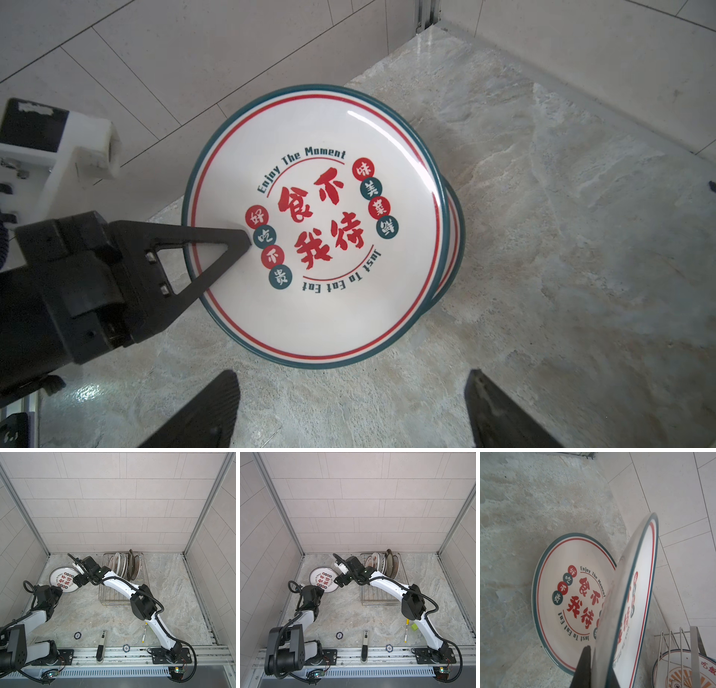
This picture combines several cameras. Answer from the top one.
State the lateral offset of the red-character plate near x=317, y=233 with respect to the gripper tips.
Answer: left by 20 millimeters
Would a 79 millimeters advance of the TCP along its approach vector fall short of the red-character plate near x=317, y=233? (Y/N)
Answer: Y
